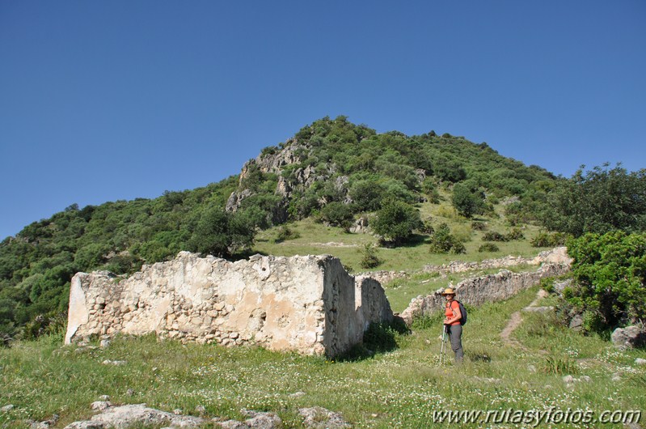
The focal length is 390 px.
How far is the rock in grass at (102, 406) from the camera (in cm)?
493.4
